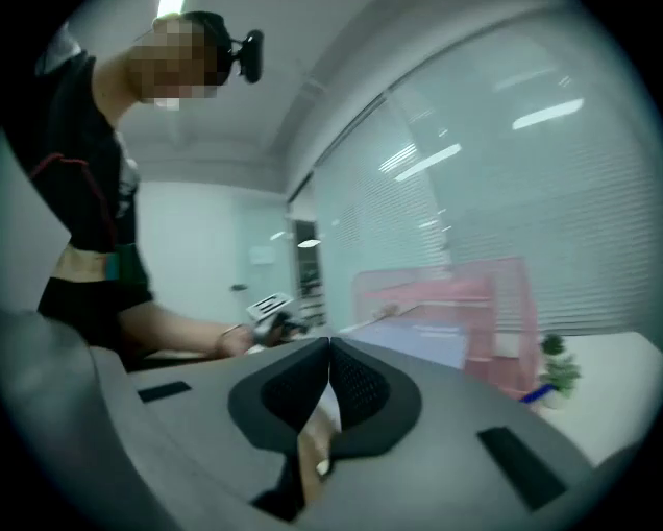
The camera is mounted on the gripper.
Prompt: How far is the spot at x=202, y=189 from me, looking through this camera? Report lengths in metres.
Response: 1.70 m.

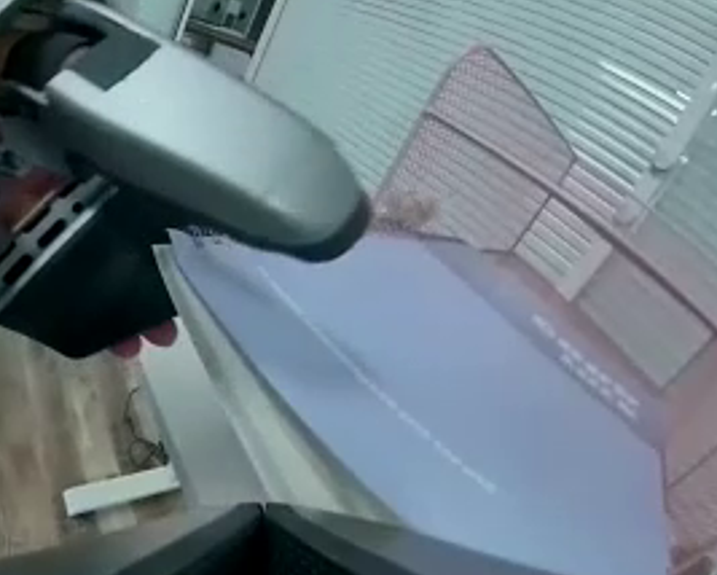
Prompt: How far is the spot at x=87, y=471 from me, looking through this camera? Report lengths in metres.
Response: 0.80 m.

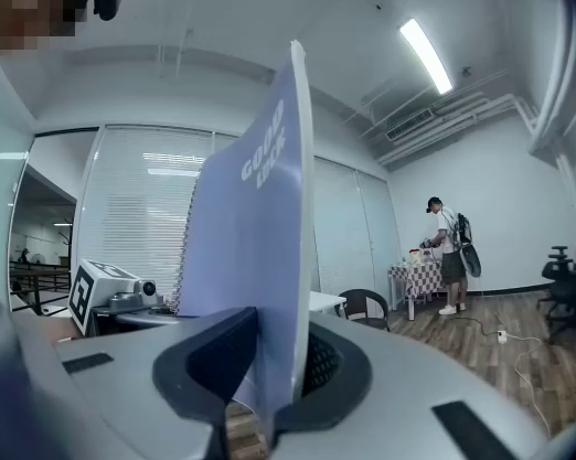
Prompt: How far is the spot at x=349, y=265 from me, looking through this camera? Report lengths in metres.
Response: 2.07 m.

